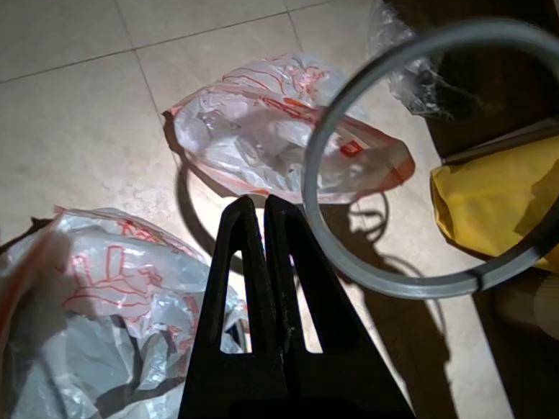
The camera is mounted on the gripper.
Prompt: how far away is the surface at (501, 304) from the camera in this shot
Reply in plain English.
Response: Close to 99.1 centimeters.

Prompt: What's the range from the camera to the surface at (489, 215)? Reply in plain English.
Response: Roughly 90.1 centimeters from the viewpoint.

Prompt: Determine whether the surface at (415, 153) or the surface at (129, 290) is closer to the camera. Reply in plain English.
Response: The surface at (129, 290) is the nearer one.

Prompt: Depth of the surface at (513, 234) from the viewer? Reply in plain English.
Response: The surface at (513, 234) sits about 89.2 centimeters away.

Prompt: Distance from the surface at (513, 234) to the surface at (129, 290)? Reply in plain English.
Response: About 70.2 centimeters apart.

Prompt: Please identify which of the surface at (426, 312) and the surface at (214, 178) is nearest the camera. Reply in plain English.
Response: Pretty sure it's the surface at (214, 178).

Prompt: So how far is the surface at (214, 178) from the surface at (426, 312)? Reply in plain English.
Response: That's roughly 50.4 centimeters.

